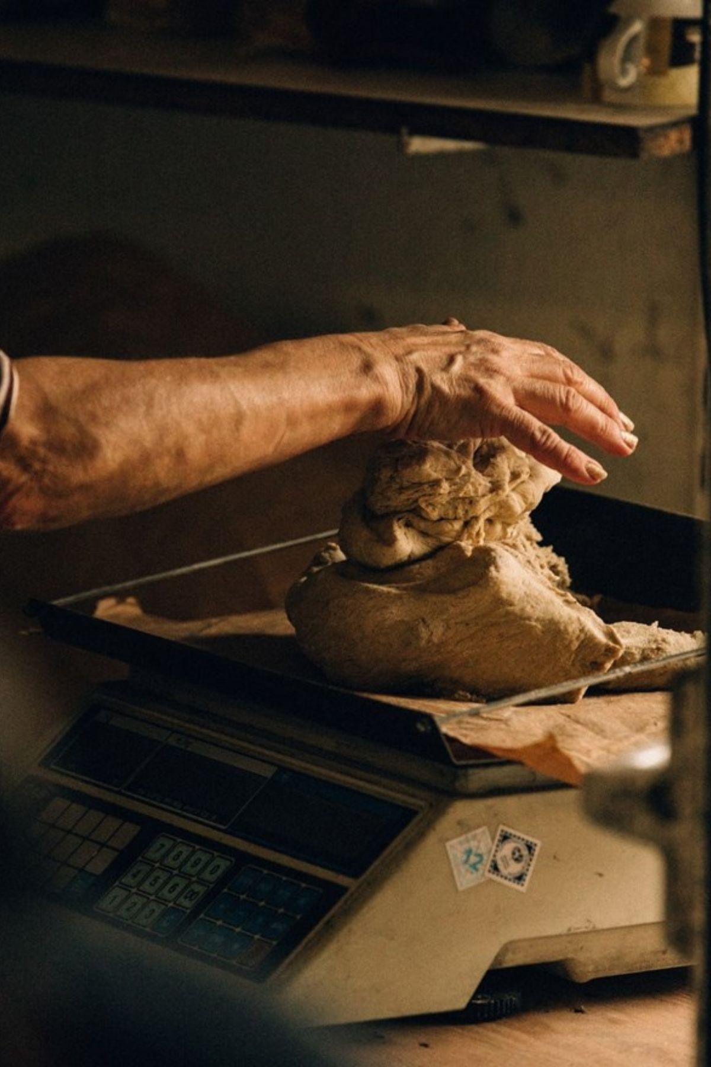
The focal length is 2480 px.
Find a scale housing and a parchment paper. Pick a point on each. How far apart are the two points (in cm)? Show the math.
Scale housing: at (333, 804), depth ≈ 143.7 cm
Parchment paper: at (474, 734), depth ≈ 140.0 cm
Difference across the image ≈ 9.1 cm
Depth difference = 143.7 - 140.0 = 3.7 cm
Straight-line distance = √(difference across the image² + depth difference²) = √(9.1² + 3.7²) = 9.8 cm
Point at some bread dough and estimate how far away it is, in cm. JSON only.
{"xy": [452, 582], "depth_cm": 149.6}
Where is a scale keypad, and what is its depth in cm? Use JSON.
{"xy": [169, 880], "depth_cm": 144.9}
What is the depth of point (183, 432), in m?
1.413
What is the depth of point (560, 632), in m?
1.472
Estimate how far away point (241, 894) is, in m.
1.425
